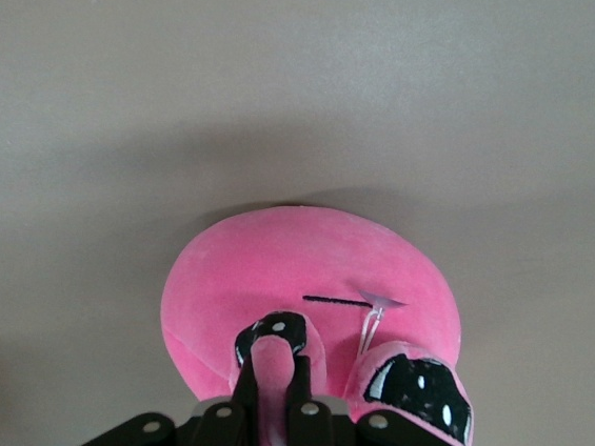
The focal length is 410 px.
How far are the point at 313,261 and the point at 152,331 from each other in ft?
0.626

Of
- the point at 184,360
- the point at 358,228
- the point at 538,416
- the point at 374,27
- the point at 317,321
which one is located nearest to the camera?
the point at 317,321

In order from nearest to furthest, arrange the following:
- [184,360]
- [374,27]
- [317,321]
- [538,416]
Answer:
[317,321] → [184,360] → [374,27] → [538,416]

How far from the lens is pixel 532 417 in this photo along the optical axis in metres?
0.352

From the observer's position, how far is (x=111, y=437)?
0.345 ft

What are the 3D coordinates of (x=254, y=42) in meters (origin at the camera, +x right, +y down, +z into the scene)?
(-0.029, -0.120, 0.272)

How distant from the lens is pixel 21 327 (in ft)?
1.108

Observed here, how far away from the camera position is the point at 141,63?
27.8cm

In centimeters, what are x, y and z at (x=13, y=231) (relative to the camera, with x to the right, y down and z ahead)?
(-21.9, 0.7, 31.4)

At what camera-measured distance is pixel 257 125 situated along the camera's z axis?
287 mm

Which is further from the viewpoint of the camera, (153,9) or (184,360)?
(153,9)

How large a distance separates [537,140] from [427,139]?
0.079m

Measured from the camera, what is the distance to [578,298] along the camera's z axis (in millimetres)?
318

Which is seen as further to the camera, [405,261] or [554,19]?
[554,19]

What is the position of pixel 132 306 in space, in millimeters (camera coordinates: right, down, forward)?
(-134, 68, 330)

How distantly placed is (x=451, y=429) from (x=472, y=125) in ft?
0.673

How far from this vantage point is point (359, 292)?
202mm

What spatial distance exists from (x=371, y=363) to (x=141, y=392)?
0.866 ft

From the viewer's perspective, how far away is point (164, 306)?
9.36 inches

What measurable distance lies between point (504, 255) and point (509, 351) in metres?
0.088

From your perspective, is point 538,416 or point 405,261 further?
point 538,416

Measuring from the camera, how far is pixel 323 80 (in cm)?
27.8

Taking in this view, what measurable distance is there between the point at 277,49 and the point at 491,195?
18.4 cm
